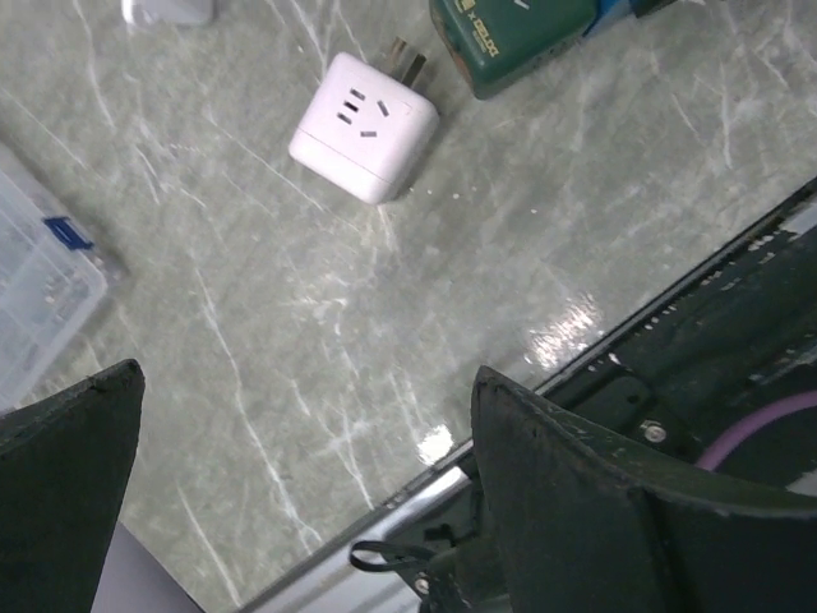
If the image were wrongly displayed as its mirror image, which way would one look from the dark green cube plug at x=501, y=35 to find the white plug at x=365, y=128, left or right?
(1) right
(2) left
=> 1
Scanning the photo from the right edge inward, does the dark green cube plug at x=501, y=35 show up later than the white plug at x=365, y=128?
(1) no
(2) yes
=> 1
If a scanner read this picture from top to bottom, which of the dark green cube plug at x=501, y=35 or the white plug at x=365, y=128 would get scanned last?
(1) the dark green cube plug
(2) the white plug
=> 2
